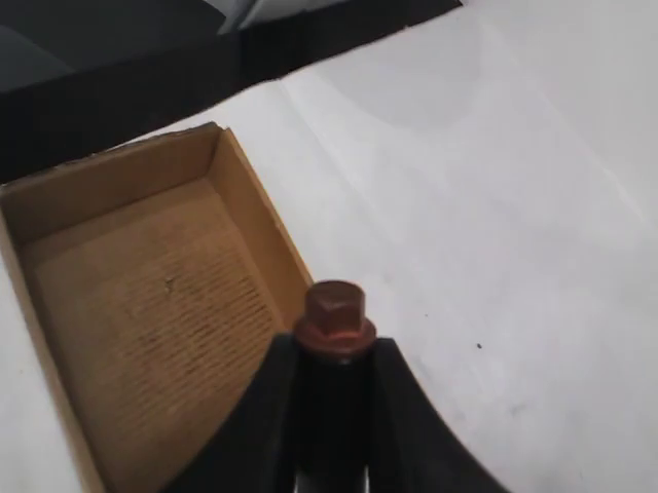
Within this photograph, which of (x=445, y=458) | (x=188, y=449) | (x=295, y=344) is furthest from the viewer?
(x=188, y=449)

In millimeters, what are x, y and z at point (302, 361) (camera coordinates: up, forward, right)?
(-27, 102, -5)

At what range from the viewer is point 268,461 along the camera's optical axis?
2.97 inches

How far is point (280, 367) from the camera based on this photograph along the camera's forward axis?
100 mm

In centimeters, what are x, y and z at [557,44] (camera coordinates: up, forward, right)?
(18.1, 51.6, 22.9)

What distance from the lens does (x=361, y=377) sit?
0.332ft

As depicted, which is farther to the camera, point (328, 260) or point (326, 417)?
point (328, 260)

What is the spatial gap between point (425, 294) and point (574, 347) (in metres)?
0.124

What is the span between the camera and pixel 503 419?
31.1 centimetres

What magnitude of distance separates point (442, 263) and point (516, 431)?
0.115 m

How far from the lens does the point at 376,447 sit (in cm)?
10.0

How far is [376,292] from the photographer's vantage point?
32.3cm

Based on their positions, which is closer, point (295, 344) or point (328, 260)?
point (295, 344)

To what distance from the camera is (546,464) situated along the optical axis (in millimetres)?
307

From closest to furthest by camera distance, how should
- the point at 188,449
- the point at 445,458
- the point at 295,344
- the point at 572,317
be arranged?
the point at 445,458, the point at 295,344, the point at 188,449, the point at 572,317

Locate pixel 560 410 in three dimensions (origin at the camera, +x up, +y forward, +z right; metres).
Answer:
(-0.121, 0.333, 0.150)

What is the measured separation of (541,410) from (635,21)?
0.363 m

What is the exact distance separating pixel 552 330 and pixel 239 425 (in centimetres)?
33.8

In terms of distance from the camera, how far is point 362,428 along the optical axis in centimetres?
10.3

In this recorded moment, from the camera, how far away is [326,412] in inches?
3.96

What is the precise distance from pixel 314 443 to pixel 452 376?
0.756 ft

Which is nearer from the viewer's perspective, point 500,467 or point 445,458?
point 445,458

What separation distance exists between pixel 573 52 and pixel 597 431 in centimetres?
35.9
